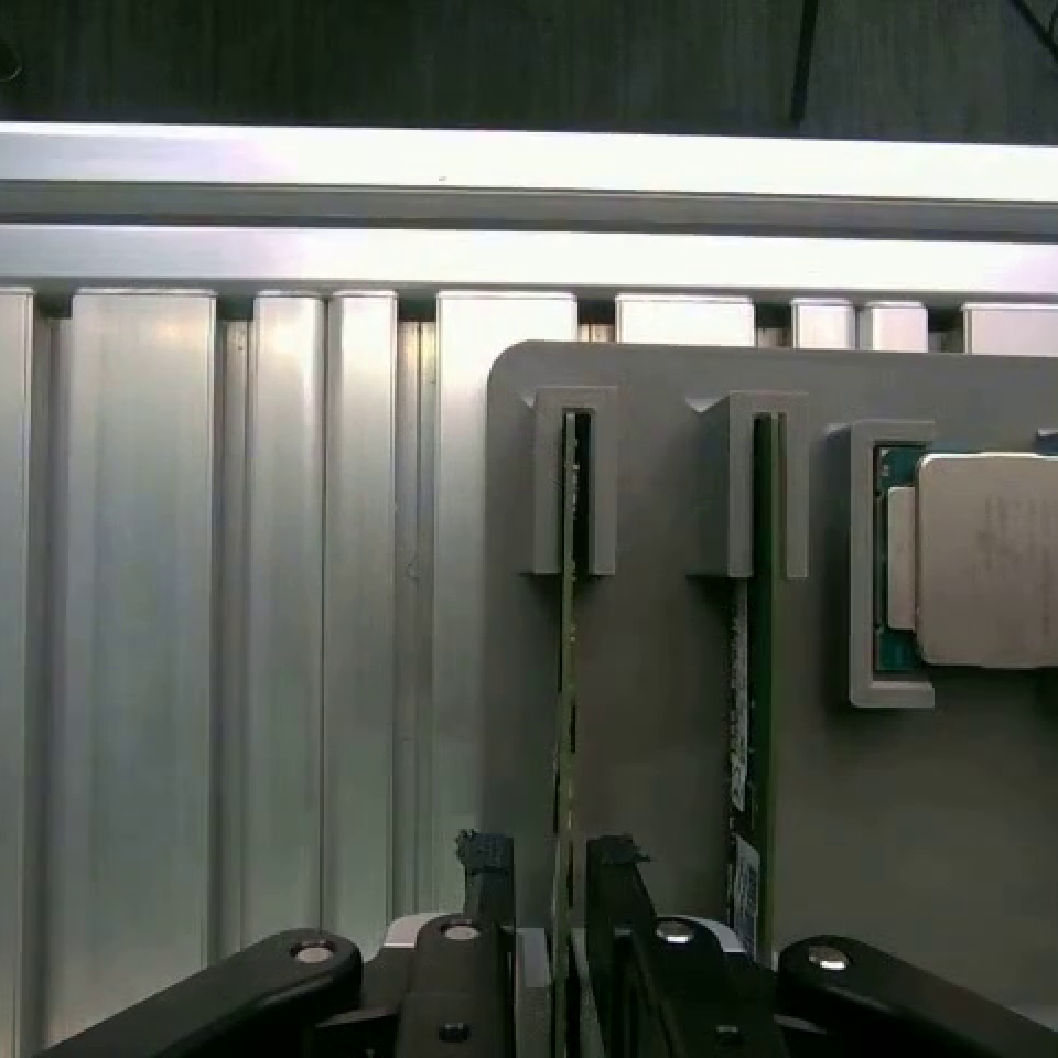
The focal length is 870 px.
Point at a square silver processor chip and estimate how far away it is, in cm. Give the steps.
Location: (1006, 519)
Opposite edges: (1008, 452), (1008, 668)
Apparent size = 668 - 452 = 216 px
Actual size ≈ 4.3 cm
Distance = focal length · actual size / apparent size = 870 · 4.3 / 216 = 17.3 cm
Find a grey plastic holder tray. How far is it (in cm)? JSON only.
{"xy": [1006, 836], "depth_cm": 18.4}
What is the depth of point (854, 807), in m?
0.182
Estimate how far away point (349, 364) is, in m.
0.191
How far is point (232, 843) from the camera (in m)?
0.188
